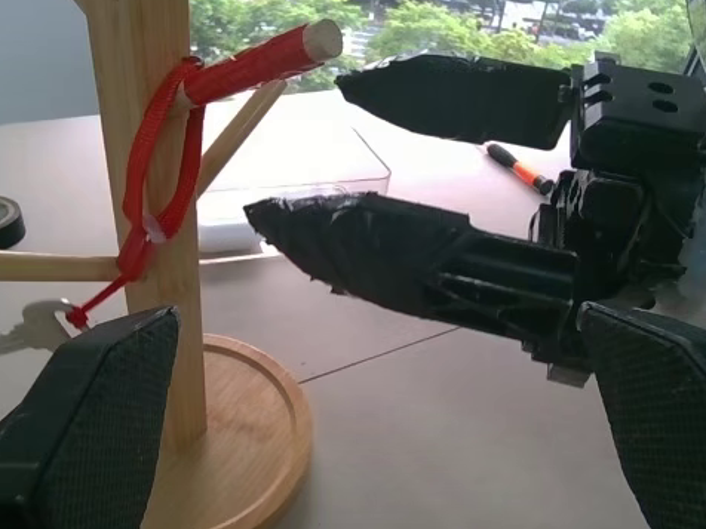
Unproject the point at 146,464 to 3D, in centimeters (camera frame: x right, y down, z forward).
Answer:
(-3.0, 2.9, 8.2)

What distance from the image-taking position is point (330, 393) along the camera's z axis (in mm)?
322

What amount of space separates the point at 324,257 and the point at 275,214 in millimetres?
17

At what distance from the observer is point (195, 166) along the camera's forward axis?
0.635ft

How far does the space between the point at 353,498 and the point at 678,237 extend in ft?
0.620

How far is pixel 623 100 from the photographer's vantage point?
0.466 feet

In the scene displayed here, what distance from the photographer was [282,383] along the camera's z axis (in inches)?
12.14

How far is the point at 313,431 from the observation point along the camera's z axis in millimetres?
297

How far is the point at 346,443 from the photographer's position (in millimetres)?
293

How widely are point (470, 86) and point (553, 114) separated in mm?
27

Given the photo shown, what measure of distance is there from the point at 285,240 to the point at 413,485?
0.176m

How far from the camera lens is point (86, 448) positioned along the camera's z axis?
0.211 ft

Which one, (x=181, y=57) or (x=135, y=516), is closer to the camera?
(x=135, y=516)

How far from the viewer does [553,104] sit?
0.183 m

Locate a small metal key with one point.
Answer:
(25, 328)

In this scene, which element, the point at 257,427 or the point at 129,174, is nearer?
the point at 129,174

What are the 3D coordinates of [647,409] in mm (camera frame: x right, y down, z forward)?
(41, 20, 82)

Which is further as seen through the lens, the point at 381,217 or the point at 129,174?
the point at 129,174
